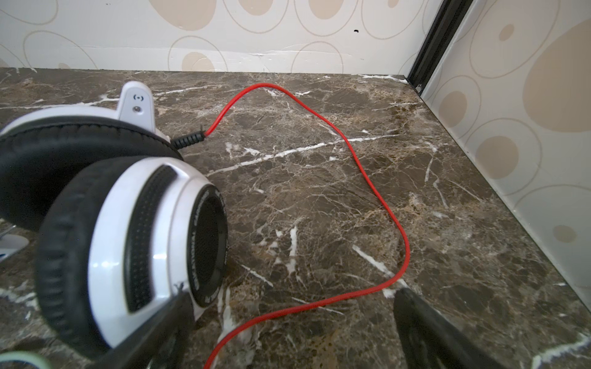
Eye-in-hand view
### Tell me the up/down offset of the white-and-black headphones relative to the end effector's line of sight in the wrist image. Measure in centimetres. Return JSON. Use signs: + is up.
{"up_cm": 3.8}

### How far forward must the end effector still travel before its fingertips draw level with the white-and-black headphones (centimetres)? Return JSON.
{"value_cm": 1.0}

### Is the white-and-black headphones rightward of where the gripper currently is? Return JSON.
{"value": false}

